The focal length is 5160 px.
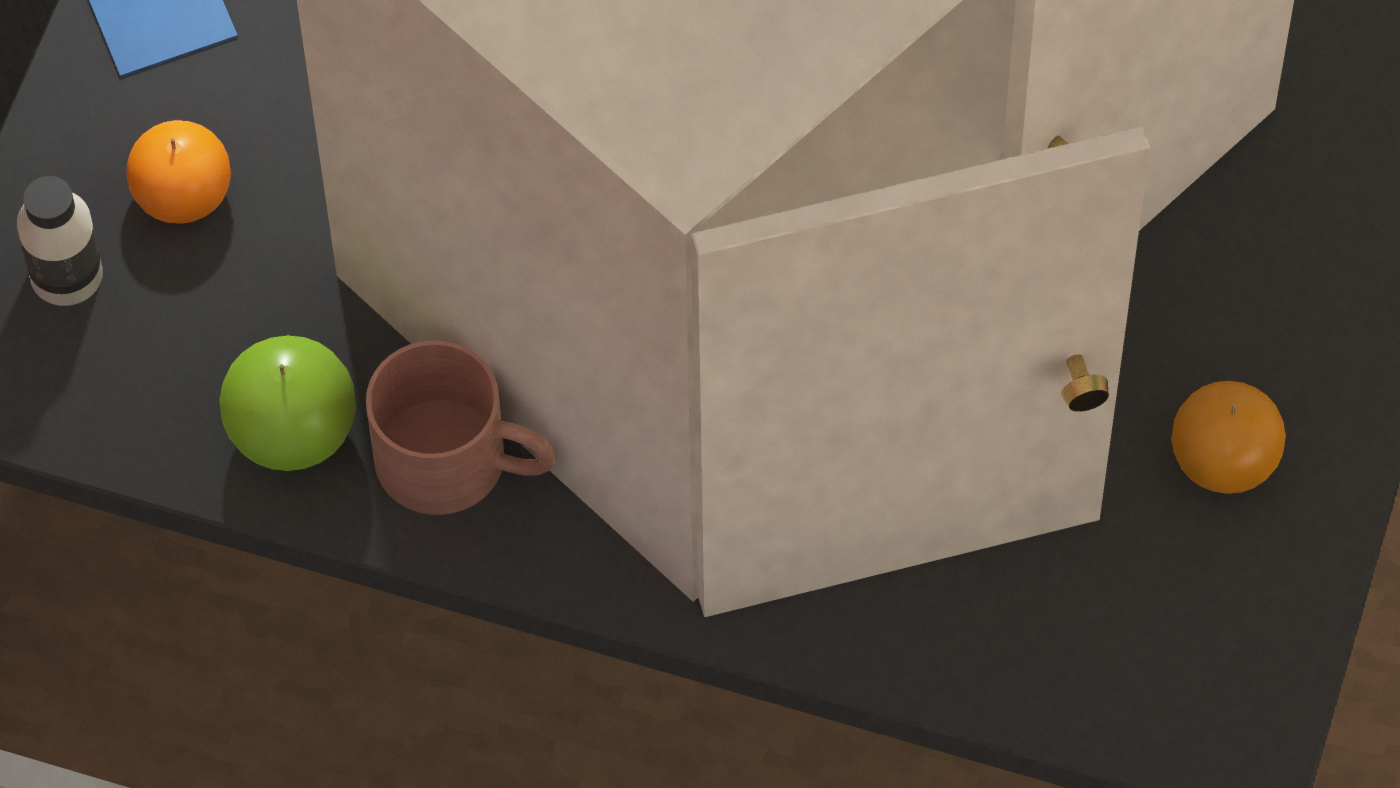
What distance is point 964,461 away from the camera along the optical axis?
119.08 inches

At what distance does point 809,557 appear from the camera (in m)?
3.083

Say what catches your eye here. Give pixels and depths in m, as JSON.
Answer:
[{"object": "mug", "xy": [443, 429], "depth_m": 3.177}]

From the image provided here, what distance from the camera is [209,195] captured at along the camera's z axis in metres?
3.215

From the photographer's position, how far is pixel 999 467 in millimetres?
3044

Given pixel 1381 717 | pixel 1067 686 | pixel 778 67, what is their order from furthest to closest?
1. pixel 1381 717
2. pixel 1067 686
3. pixel 778 67

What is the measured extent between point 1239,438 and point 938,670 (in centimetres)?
22.9

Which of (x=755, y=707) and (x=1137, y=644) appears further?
(x=755, y=707)

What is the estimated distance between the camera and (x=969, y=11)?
3.052 m

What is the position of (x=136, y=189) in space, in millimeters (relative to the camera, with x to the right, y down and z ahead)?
(-352, -128, 3217)

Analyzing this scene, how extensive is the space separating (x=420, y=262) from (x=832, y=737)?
0.789m

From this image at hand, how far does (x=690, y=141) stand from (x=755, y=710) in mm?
1080

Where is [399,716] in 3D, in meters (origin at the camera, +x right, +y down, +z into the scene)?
(-0.220, 0.236, 3.768)

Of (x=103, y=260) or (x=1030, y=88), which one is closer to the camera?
(x=1030, y=88)

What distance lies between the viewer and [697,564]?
10.127 ft

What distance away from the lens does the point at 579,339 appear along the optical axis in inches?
116.72

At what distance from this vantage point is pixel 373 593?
12.514 ft

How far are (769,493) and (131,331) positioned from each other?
0.464m
